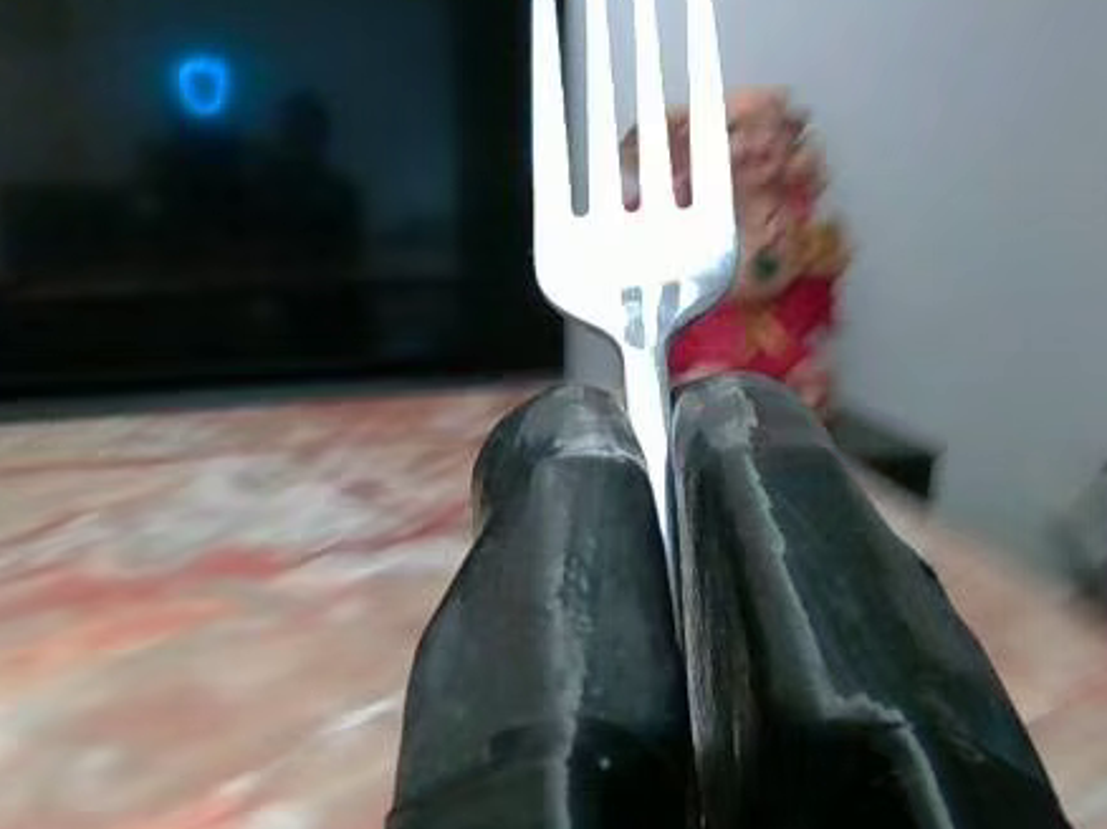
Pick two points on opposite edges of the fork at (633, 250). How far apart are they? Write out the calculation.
Real size ≈ 2.3 cm
Endpoints: (534, 250), (734, 250)
Size in pixels = 734 − 534 = 200 px
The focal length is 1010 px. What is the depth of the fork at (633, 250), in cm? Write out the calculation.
Depth = focal length × real size / size in pixels = 1010 × 2.3 / 200 = 11.6 cm
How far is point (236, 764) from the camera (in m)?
0.378
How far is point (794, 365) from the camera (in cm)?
131.2
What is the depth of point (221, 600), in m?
0.512
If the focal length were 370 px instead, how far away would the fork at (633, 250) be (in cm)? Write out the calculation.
Depth = focal length × real size / size in pixels = 370 × 2.3 / 200 = 4.3 cm
